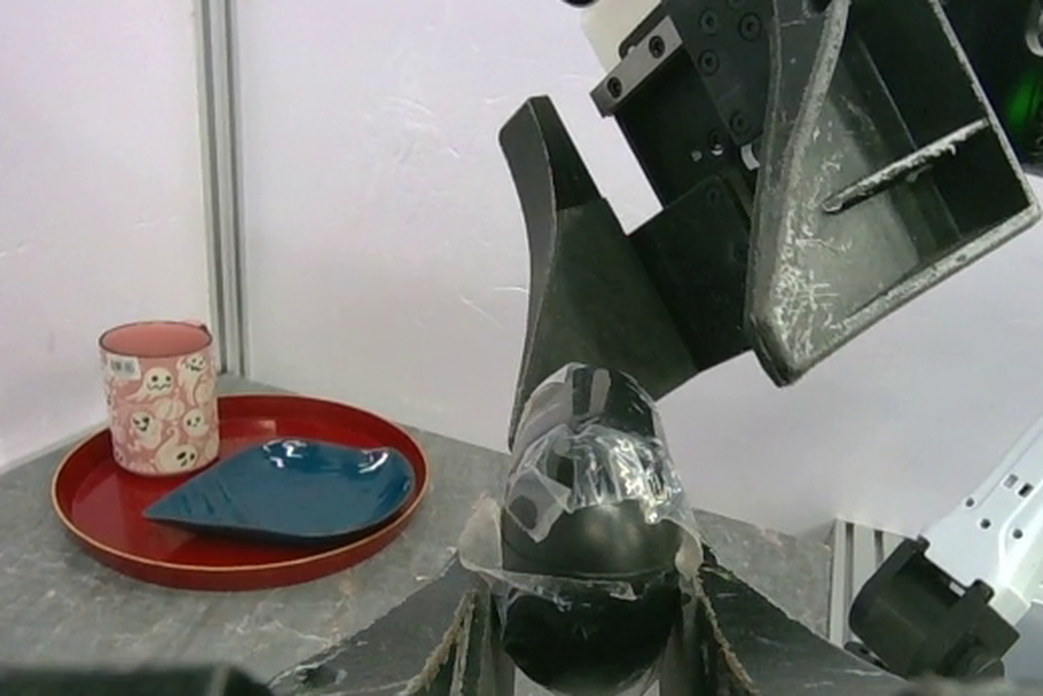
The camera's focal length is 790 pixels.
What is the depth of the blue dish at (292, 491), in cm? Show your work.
Real span ≈ 17.5 cm
Opposite edges: (191, 479), (405, 503)
Apparent span = √((405 - 191)² + (503 - 479)²) = 215 px
Distance from the camera = focal length × real span / apparent span = 790 × 17.5 / 215 = 64.3 cm
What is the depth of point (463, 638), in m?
0.088
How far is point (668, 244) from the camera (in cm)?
24.0
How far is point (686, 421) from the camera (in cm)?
81.7
